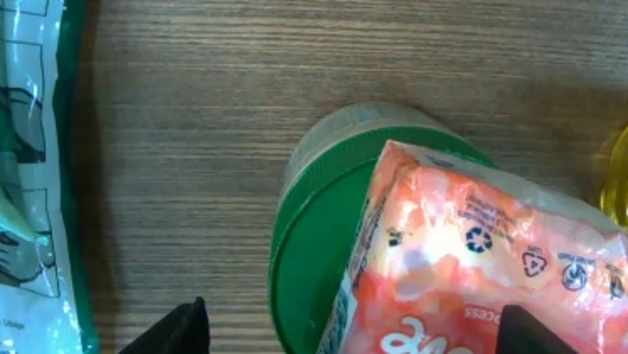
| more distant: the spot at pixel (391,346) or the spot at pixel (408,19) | the spot at pixel (408,19) |
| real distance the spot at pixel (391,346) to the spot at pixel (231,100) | 12 cm |
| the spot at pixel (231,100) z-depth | 20 cm |
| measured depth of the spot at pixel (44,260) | 19 cm |
